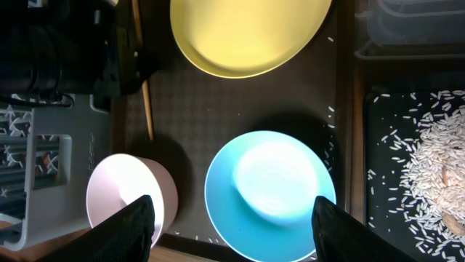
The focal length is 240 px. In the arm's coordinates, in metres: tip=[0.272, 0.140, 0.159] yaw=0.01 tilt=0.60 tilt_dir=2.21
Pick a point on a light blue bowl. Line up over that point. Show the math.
Light blue bowl: at (267, 241)
Where the gripper would land: (288, 170)
Offset right in the picture ~ -0.020 m
Offset up in the picture ~ -0.071 m
Picture right, in the arm's axes = (cos(yaw), sin(yaw)) = (cos(0.01), sin(0.01)) = (1.000, 0.010)
Picture up, in the arm's axes = (-sin(yaw), cos(yaw)) = (-0.010, 1.000)
Move = offset right * picture right + offset up * picture up = -0.020 * (1.000, 0.010) + (-0.071) * (-0.010, 1.000) = (-0.019, -0.071) m
Target = tip + move = (0.272, 0.140) + (-0.019, -0.071) = (0.253, 0.069) m
Distance to move = sqrt((-0.019)**2 + (-0.071)**2) = 0.073 m
Already lined up (within 0.02 m)? 0.073 >= 0.02, so no
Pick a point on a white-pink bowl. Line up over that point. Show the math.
White-pink bowl: at (129, 177)
Where the gripper would land: (288, 170)
Offset right in the picture ~ -0.206 m
Offset up in the picture ~ -0.019 m
Picture right, in the arm's axes = (cos(yaw), sin(yaw)) = (cos(0.01), sin(0.01)) = (1.000, 0.010)
Picture up, in the arm's axes = (-sin(yaw), cos(yaw)) = (-0.010, 1.000)
Move = offset right * picture right + offset up * picture up = -0.206 * (1.000, 0.010) + (-0.019) * (-0.010, 1.000) = (-0.206, -0.021) m
Target = tip + move = (0.272, 0.140) + (-0.206, -0.021) = (0.066, 0.119) m
Distance to move = sqrt((-0.206)**2 + (-0.021)**2) = 0.207 m
Already lined up (within 0.02 m)? 0.207 >= 0.02, so no
